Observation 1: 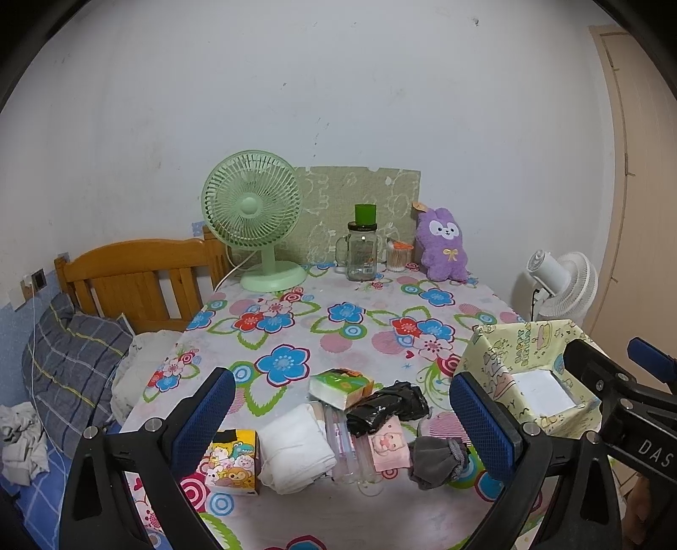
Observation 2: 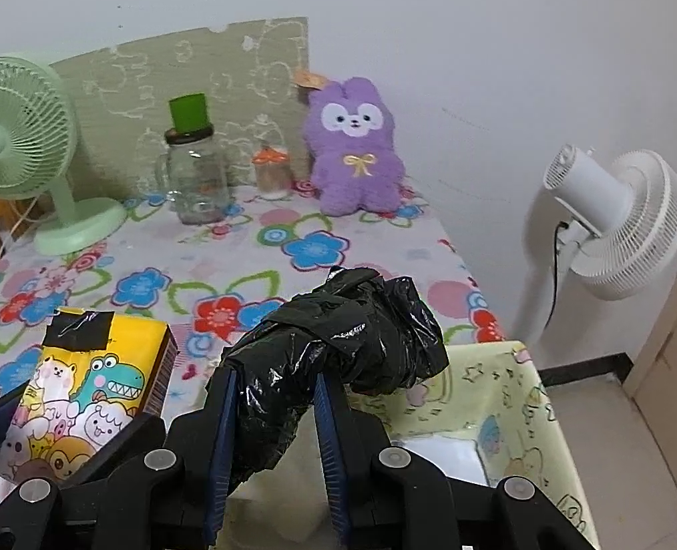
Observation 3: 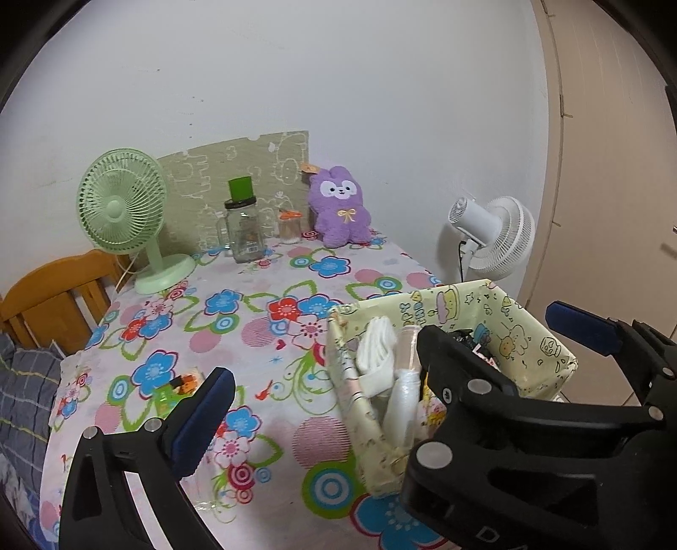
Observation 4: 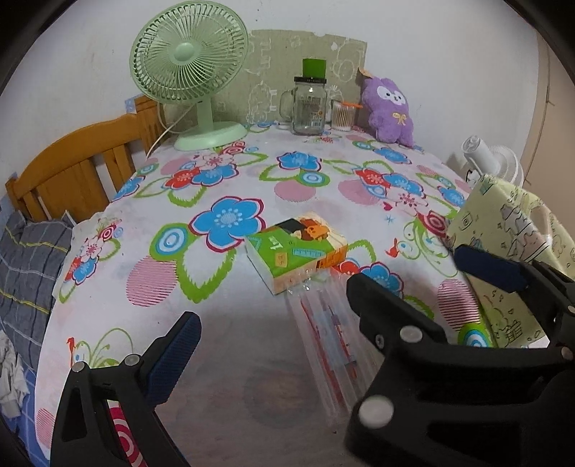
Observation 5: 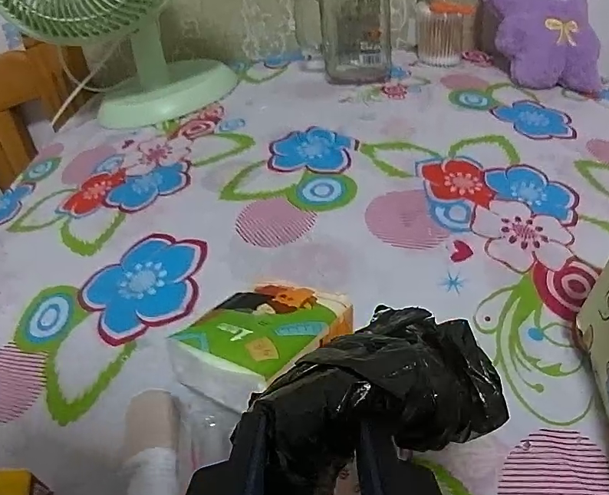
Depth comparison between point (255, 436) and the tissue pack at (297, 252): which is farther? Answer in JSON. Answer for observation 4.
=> {"result": "tissue pack at (297, 252)"}
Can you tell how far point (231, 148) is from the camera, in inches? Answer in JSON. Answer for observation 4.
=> {"result_in": 15.3}
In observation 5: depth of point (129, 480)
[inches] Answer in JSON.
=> {"result_in": 6.5}
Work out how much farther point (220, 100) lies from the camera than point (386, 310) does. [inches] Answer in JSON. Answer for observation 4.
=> {"result_in": 15.5}
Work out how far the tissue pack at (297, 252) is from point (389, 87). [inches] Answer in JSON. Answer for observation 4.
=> {"result_in": 23.0}
